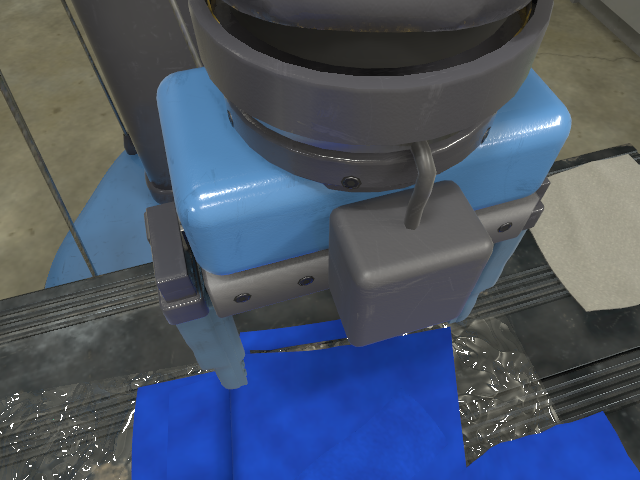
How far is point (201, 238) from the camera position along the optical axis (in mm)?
106

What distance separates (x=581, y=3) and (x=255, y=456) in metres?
1.961

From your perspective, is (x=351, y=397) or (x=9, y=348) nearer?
(x=351, y=397)

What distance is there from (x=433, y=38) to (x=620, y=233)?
0.439 m

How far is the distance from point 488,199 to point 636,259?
0.374 metres

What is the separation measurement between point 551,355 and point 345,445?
0.564 feet

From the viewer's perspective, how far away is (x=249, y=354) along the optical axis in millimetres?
368

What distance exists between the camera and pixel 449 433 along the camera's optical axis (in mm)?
342

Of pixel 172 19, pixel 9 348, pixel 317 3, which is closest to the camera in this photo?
pixel 317 3

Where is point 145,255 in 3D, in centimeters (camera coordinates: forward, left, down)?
(82.1, 29.2, 2.6)

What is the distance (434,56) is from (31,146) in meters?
0.544

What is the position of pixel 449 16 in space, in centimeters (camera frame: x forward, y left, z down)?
(7.3, -1.9, -3.3)

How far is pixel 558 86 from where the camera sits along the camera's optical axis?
58.21 inches

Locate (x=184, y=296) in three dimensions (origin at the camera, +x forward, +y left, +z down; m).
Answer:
(0.142, 0.039, 0.016)

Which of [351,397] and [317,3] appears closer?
[317,3]

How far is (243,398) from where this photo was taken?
0.342 m

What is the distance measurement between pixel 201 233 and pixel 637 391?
379 millimetres

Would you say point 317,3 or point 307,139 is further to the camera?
point 307,139

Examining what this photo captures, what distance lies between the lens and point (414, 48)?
78mm

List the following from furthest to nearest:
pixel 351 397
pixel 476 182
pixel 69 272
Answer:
pixel 69 272
pixel 351 397
pixel 476 182

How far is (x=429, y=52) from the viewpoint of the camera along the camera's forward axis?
3.13 inches

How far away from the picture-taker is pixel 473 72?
0.255 ft

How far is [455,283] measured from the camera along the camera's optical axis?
11.2cm
